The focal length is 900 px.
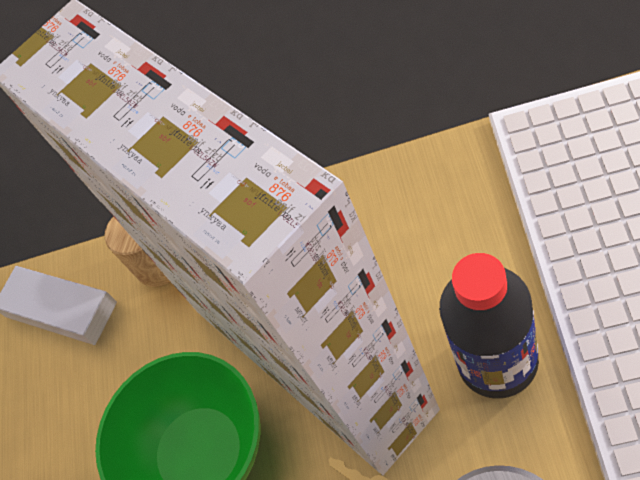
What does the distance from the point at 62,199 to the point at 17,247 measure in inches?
5.35

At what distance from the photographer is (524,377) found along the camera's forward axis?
1.923 ft

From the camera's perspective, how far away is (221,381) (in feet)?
2.08

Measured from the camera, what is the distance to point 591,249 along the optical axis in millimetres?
621

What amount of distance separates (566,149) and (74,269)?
0.40 m

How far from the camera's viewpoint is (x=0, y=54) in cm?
219.1

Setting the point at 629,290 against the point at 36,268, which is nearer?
the point at 629,290

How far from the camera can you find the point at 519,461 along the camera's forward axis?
1.906 feet

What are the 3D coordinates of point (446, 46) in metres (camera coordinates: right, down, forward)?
(0.260, -0.397, 1.856)

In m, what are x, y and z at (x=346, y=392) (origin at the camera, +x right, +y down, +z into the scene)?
(0.014, 0.081, 0.483)

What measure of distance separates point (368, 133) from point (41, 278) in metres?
1.15

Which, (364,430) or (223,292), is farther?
(364,430)

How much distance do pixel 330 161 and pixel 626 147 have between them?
115.4 cm

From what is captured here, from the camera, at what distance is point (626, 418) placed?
0.56 m

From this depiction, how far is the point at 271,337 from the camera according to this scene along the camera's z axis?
0.43 metres

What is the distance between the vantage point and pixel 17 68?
1.471 ft

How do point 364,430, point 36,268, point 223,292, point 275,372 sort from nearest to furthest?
1. point 223,292
2. point 364,430
3. point 275,372
4. point 36,268
